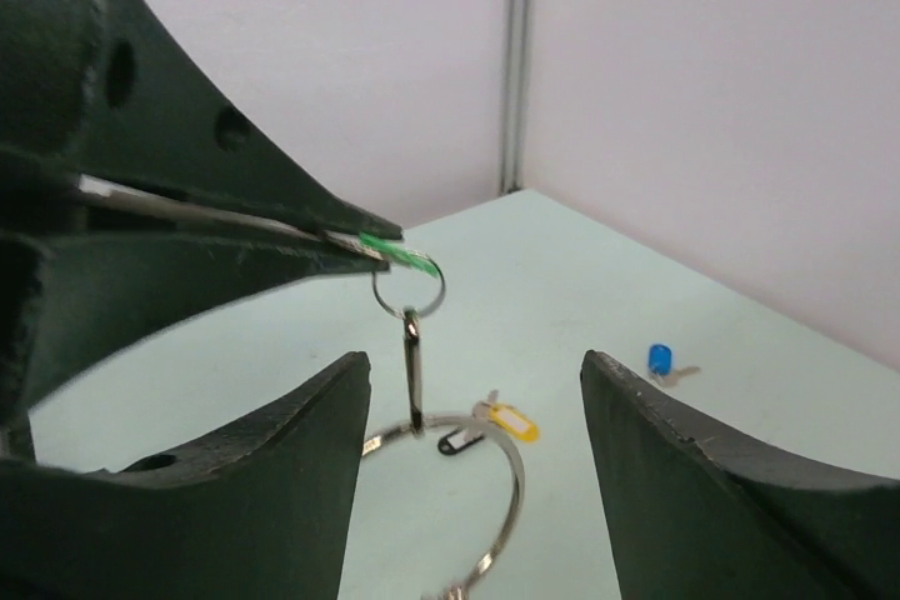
Input: Applying a synthetic depth-of-field filter focused right near the lens, which would lose more detail, the black tag at 455,440 or the green key at 393,251?
Output: the black tag
Input: If y coordinates were measured upward from the bottom edge of the photo, which of the yellow tag at 511,421 or the green key at 393,251 would have the smaller y?
Output: the yellow tag
Input: Suppose the green key at 393,251 and the yellow tag at 511,421 were shifted, keeping their distances from the camera, so it looked straight through both. Which would be at the back, the green key at 393,251 or the yellow tag at 511,421?
Output: the yellow tag
